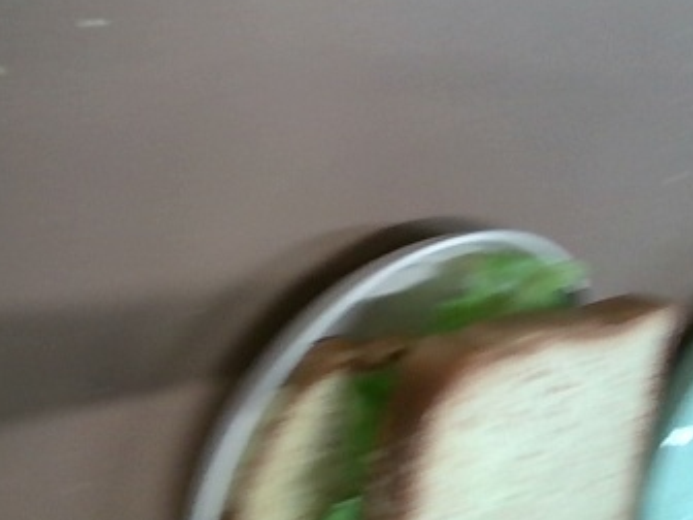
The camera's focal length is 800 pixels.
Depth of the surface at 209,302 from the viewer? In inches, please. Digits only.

10.1

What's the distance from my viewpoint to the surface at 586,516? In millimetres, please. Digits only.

325

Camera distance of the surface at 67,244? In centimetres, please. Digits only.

21.6

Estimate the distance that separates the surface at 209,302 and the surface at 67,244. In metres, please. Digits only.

0.055

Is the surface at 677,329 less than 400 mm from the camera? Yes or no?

No.

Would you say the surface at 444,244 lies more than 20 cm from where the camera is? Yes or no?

Yes.

